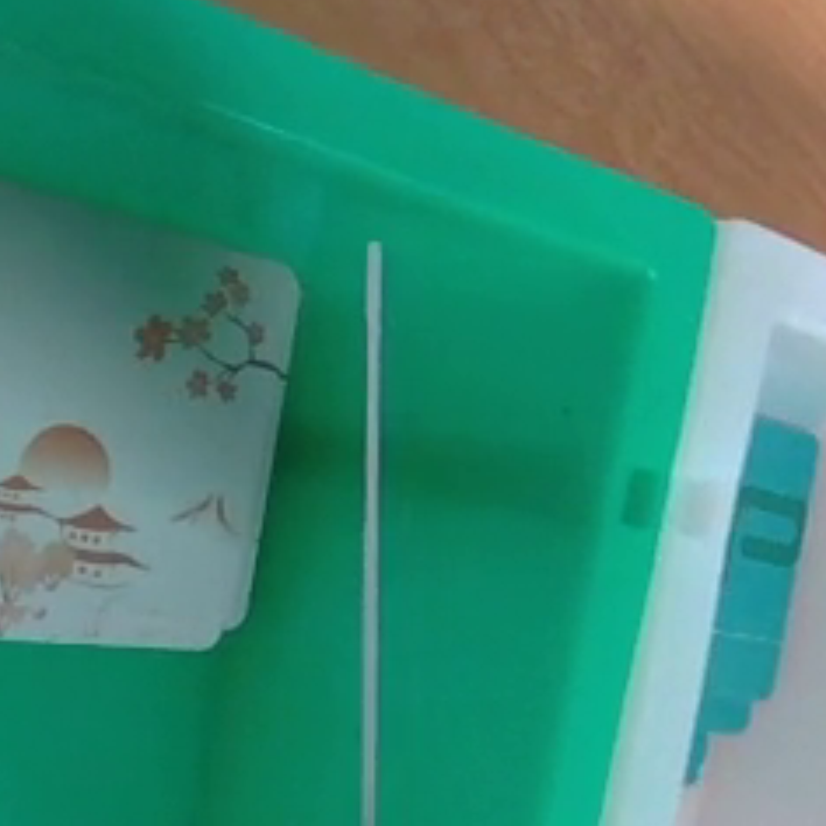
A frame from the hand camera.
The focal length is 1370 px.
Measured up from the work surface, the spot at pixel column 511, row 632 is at 0.067 m.
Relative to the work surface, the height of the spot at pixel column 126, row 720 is 0.000 m.
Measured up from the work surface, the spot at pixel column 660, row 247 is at 0.079 m.
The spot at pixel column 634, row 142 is 0.000 m above the work surface.
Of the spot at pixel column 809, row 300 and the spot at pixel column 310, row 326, the spot at pixel column 310, row 326 is lower.
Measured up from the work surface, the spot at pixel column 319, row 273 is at 0.020 m.
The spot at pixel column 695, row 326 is 0.078 m above the work surface.
